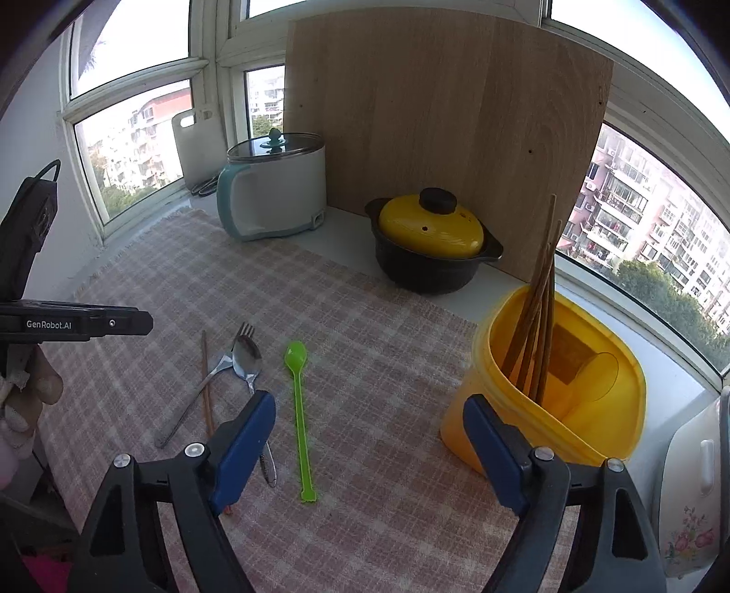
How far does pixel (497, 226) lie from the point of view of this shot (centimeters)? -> 39.6
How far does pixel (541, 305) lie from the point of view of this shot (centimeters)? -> 18.9
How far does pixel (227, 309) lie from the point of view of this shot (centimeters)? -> 34.2
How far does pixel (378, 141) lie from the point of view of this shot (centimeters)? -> 40.4
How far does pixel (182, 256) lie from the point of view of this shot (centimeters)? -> 41.4
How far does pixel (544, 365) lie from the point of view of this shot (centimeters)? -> 19.1
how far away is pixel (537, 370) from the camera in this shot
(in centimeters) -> 19.4
